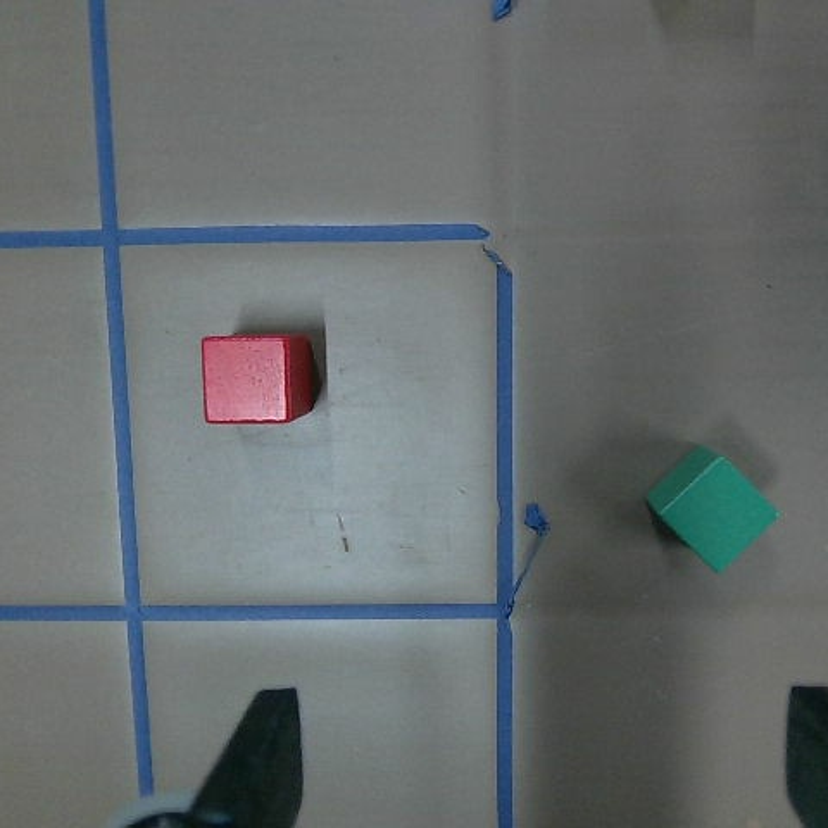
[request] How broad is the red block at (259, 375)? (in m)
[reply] 0.048
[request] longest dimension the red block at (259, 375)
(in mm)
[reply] 69
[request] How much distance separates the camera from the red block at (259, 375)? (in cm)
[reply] 44.4
